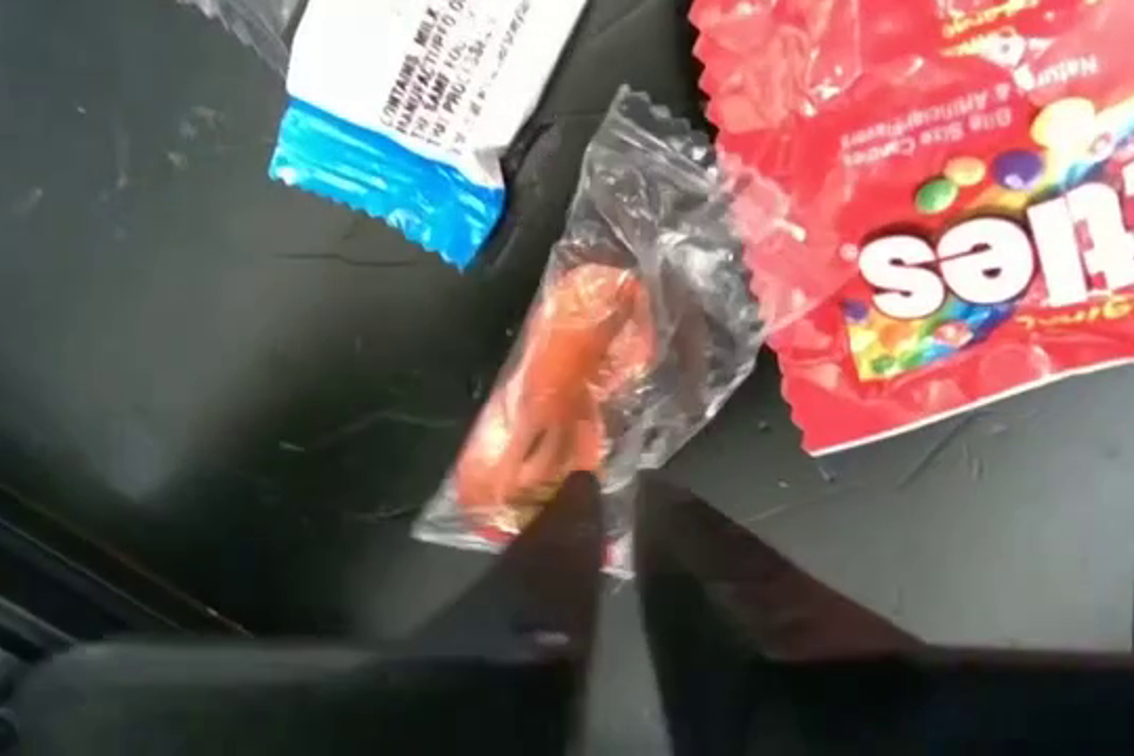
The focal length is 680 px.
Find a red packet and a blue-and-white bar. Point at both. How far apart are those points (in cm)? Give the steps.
Red packet: at (962, 211), depth: about 8.1 cm
Blue-and-white bar: at (410, 95), depth: about 8.7 cm
Offset in the image plane: about 7.0 cm
Depth offset = 8.7 - 8.1 = 0.6 cm
Total distance = sqrt(offset in the image plane^2 + depth offset^2) = sqrt(7.0^2 + 0.6^2) = 7.0 cm
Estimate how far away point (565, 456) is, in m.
0.105
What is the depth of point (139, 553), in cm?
13.0
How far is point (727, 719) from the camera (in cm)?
6.4
